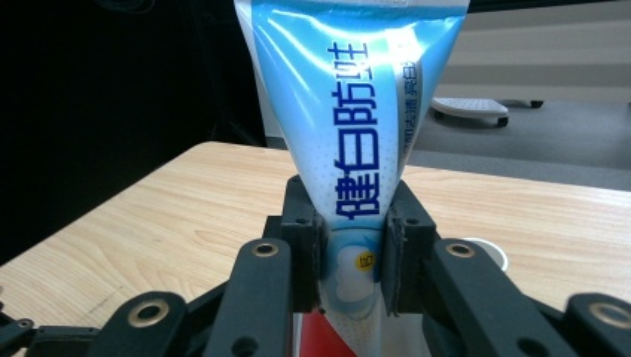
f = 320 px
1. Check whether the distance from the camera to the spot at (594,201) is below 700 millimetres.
Yes
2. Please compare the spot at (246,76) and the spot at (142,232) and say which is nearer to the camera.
The spot at (142,232)
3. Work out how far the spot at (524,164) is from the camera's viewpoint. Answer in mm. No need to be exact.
Approx. 1441 millimetres
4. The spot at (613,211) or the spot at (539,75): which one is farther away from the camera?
The spot at (539,75)
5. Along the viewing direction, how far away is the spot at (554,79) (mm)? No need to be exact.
Approx. 1165 millimetres
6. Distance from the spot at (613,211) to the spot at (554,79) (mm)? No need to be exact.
Approx. 1138 millimetres
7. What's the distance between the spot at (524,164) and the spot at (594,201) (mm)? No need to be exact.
Approx. 1333 millimetres
